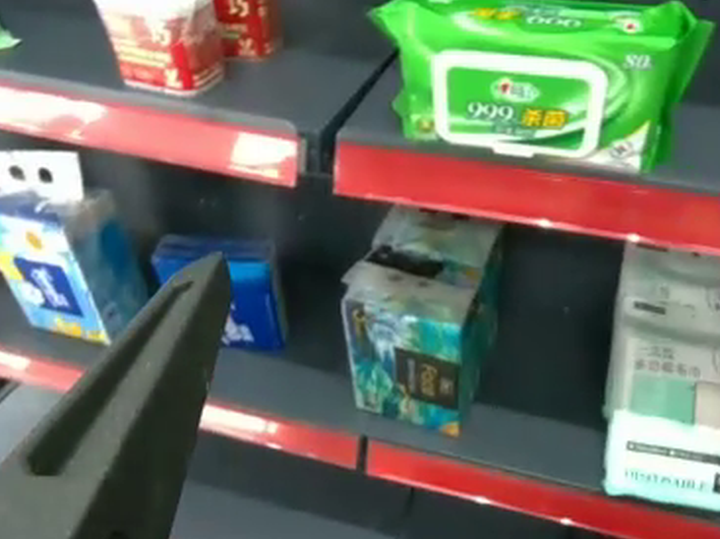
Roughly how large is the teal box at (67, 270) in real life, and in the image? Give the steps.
Real span: about 18.9 cm
Endpoints: (38, 196), (95, 340)
Span in the image = sqrt((95 - 38)^2 + (340 - 196)^2) = 155 px
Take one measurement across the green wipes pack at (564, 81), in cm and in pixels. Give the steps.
Real span: about 18.7 cm
Endpoints: (405, 73), (685, 88)
Span in the image = sqrt((685 - 405)^2 + (88 - 73)^2) = 280 px
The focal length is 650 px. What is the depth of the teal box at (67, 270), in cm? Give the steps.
Depth = focal length * real span / span in the image = 650 * 18.9 / 155 = 79.3 cm
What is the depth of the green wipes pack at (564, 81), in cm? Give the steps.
Depth = focal length * real span / span in the image = 650 * 18.7 / 280 = 43.4 cm
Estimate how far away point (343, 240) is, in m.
0.922
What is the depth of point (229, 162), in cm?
51.1
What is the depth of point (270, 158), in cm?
50.1
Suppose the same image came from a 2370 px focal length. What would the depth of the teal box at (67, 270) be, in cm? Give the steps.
Depth = focal length * real span / span in the image = 2370 * 18.9 / 155 = 289.0 cm
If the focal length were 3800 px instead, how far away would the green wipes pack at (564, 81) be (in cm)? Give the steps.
Depth = focal length * real span / span in the image = 3800 * 18.7 / 280 = 253.8 cm
